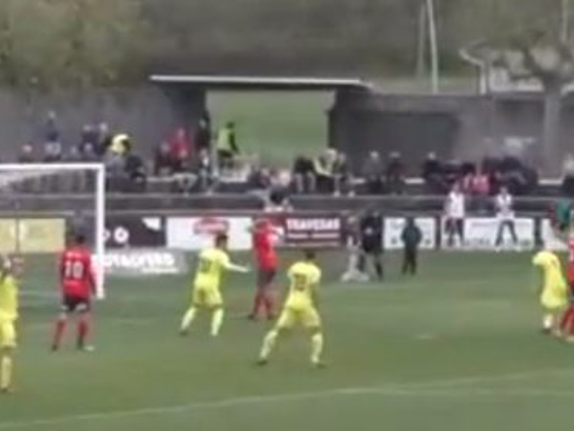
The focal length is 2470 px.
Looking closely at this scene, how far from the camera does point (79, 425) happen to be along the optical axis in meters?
26.4

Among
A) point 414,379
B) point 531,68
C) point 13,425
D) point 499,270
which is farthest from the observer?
point 531,68

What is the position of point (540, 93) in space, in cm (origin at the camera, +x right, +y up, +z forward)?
(792, 382, 7732)

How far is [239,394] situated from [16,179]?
18222 millimetres

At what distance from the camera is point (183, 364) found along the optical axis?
33.8m

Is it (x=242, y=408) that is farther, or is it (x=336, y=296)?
(x=336, y=296)

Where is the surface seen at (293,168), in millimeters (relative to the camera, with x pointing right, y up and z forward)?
(169, 1297, 68301)

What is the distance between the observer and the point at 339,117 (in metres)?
75.9

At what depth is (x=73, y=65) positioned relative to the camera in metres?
78.5

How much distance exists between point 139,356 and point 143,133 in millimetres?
39143

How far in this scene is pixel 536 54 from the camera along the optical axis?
255 ft

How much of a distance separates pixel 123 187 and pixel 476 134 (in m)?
18.2

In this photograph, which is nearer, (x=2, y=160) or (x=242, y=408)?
(x=242, y=408)

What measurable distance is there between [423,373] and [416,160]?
1631 inches

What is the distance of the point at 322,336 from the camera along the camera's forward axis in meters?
38.1

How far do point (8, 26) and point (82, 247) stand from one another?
42.9 metres

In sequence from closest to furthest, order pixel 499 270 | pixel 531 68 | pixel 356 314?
pixel 356 314, pixel 499 270, pixel 531 68

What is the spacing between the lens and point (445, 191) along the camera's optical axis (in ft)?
213

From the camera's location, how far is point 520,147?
74648 mm

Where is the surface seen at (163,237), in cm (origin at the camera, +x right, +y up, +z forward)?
(-293, -53, 5867)

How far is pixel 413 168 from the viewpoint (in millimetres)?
73755

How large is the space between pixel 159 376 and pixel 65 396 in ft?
9.18

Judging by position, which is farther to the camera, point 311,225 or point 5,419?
point 311,225
